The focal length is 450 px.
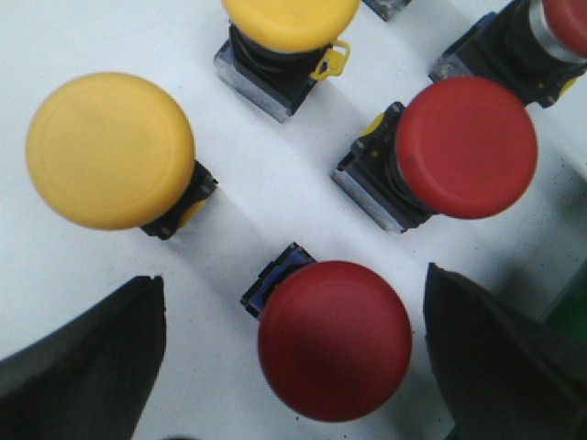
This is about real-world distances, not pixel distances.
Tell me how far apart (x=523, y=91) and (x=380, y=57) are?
0.198ft

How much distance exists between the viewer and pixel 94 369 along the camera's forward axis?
3.15 inches

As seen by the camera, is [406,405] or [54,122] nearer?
[54,122]

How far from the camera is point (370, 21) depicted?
197mm

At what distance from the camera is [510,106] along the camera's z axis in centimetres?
11.8

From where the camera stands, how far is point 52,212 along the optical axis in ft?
0.568

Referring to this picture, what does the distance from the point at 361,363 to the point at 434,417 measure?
0.100 metres

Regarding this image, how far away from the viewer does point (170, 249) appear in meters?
0.177

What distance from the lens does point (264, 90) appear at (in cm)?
16.3

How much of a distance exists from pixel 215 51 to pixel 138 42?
0.102 ft

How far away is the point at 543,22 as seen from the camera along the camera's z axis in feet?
0.432

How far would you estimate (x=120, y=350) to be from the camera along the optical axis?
90 millimetres

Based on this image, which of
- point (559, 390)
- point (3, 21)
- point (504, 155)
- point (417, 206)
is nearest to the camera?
point (559, 390)

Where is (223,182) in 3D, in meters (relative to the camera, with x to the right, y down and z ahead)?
(-0.029, -0.007, 0.182)

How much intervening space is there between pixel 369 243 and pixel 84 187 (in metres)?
0.118

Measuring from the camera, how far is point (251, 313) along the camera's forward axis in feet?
0.536

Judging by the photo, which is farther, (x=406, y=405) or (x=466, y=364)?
(x=406, y=405)

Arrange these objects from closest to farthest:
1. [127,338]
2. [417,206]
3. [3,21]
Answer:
[127,338]
[417,206]
[3,21]

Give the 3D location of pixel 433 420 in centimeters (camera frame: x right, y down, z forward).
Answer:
(5.6, 9.0, 18.4)

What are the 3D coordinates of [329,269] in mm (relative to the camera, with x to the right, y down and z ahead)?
(9, 17, 110)

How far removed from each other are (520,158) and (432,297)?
43 mm

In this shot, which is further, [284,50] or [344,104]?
[344,104]

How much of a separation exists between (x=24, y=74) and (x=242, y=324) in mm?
129
